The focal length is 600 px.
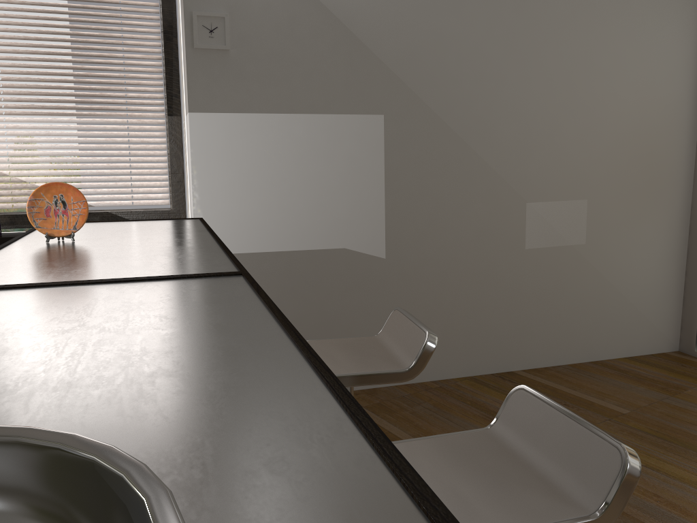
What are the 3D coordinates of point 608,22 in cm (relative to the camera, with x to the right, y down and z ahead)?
(165, -152, 384)

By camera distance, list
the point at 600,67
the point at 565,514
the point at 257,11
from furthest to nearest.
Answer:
the point at 600,67, the point at 257,11, the point at 565,514

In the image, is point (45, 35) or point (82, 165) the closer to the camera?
point (82, 165)

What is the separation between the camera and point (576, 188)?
3.96 metres

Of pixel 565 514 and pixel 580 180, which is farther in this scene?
pixel 580 180

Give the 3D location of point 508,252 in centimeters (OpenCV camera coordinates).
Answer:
(103, -6, 388)

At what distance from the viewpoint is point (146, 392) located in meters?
0.67

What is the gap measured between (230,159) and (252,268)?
0.61m

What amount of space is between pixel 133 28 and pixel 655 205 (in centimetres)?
353

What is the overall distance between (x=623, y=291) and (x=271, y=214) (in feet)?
8.31

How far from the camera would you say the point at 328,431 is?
0.57 meters

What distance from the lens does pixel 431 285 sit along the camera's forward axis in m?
3.75

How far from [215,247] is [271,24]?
6.12ft

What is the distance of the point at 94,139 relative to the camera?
3.34 meters

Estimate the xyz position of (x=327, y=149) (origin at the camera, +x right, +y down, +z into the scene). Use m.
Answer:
(-0.12, -0.63, 3.42)

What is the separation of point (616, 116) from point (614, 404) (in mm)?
1856

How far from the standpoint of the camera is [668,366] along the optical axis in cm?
411

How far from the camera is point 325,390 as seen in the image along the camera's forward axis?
0.67 metres

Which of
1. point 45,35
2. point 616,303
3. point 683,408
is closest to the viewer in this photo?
point 683,408

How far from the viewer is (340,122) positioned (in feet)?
11.2

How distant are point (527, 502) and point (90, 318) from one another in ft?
2.82

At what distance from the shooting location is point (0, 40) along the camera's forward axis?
1219cm

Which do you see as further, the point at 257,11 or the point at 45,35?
the point at 45,35
